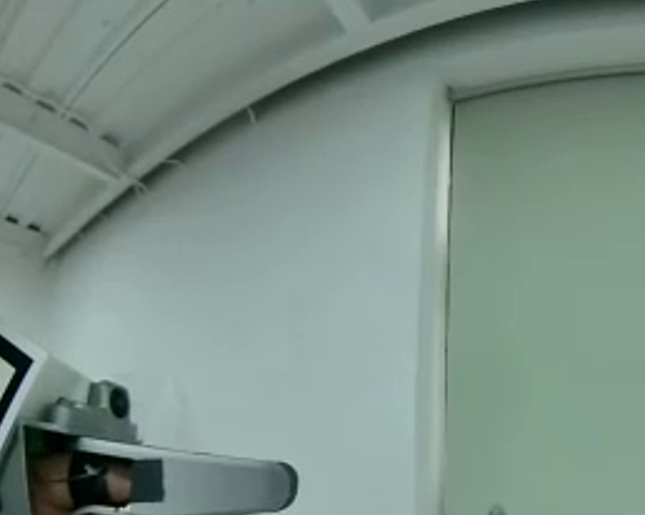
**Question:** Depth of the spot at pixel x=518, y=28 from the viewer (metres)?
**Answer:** 1.294 metres

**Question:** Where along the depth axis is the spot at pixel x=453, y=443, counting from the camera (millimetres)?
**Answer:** 969 millimetres

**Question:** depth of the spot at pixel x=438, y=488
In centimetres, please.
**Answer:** 92.1 centimetres

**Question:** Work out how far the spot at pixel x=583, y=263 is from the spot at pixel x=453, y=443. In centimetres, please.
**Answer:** 68.9 centimetres

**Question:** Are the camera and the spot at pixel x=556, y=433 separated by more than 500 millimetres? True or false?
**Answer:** true

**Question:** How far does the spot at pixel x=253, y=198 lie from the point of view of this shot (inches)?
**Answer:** 69.9 inches

